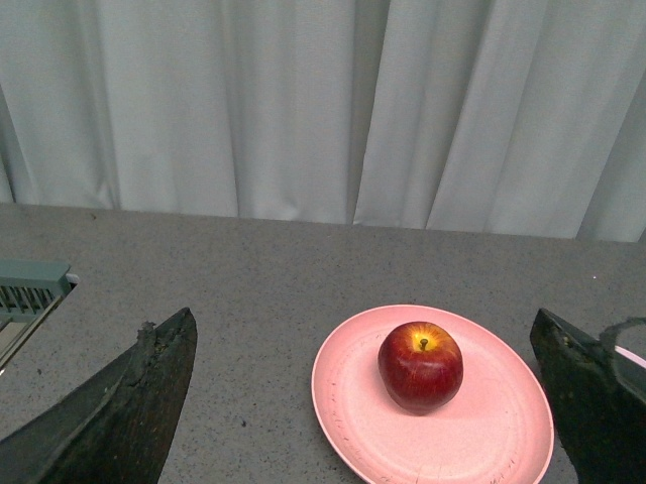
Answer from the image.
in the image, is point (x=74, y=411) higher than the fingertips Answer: no
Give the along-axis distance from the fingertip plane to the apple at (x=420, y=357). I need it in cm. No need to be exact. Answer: approximately 18 cm
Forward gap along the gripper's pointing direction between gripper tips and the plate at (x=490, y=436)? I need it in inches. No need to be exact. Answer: approximately 6 in
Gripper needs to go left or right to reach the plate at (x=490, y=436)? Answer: right
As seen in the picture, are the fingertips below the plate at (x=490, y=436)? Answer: no
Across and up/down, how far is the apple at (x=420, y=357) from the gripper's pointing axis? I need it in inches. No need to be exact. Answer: 3 in to the right and 8 in down
